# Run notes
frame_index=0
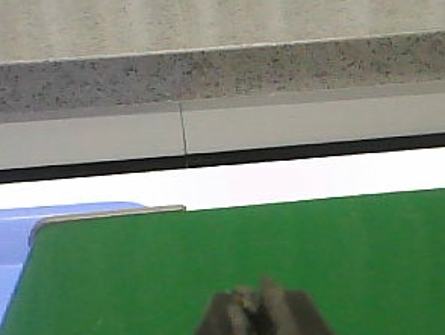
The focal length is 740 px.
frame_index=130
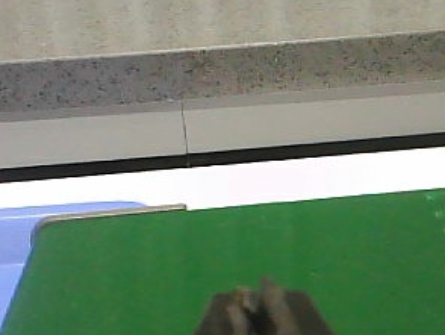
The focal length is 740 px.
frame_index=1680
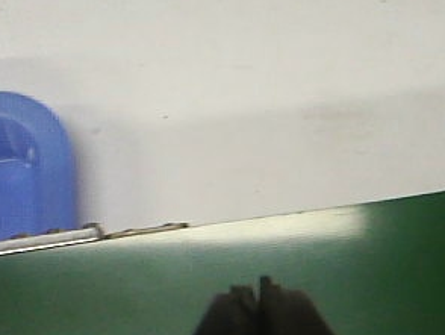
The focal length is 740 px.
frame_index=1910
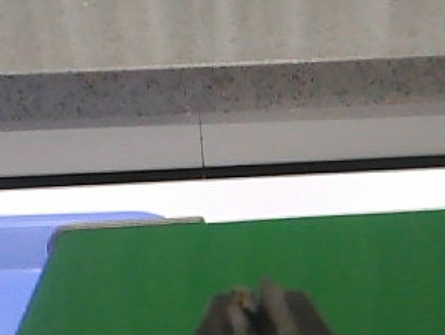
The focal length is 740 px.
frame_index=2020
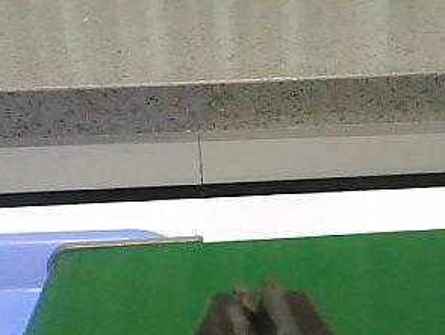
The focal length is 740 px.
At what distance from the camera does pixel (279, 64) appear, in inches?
22.6

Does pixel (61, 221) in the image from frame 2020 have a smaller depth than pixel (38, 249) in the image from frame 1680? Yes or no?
no

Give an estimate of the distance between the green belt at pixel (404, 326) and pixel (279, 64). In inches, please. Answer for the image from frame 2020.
11.9

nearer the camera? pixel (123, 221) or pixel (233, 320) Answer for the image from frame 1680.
pixel (233, 320)

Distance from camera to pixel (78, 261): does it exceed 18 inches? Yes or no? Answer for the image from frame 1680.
no

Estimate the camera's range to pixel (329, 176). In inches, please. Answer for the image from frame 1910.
22.4

